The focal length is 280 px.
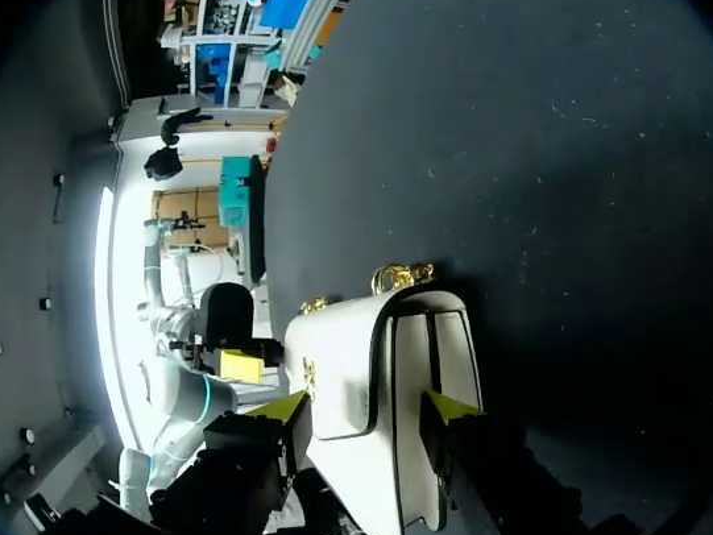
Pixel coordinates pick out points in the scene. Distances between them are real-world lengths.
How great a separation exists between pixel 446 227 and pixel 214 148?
3.662 m

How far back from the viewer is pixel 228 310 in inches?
12.28

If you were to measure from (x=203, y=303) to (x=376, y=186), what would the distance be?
247mm

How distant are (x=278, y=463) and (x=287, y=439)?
0.41 inches

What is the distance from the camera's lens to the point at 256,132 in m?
2.996

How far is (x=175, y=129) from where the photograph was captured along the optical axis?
8.011 ft

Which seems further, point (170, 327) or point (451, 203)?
point (170, 327)

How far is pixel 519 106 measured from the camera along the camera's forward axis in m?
0.089

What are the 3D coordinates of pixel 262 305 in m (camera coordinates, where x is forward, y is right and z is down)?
(2.639, -0.929, 0.362)

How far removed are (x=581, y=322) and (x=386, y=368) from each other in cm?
7.5

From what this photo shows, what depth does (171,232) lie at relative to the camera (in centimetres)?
130.5

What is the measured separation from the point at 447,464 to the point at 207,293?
320 millimetres

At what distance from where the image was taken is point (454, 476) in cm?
5.7

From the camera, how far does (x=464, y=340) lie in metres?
0.109

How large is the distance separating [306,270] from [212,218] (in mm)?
3002

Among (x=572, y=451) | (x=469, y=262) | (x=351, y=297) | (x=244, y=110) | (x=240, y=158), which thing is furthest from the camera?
(x=244, y=110)

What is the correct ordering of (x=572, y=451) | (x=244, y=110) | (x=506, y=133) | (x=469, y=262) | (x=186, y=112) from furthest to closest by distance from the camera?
1. (x=244, y=110)
2. (x=186, y=112)
3. (x=469, y=262)
4. (x=506, y=133)
5. (x=572, y=451)

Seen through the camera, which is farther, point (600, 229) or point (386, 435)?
point (386, 435)

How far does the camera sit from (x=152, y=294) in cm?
105.1

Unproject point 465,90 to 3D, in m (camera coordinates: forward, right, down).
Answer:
(0.115, 0.055, -0.093)

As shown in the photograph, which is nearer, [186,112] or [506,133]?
[506,133]

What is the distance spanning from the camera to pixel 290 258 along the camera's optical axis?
0.462 meters

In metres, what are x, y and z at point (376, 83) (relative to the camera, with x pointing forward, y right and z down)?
(0.194, 0.015, -0.153)
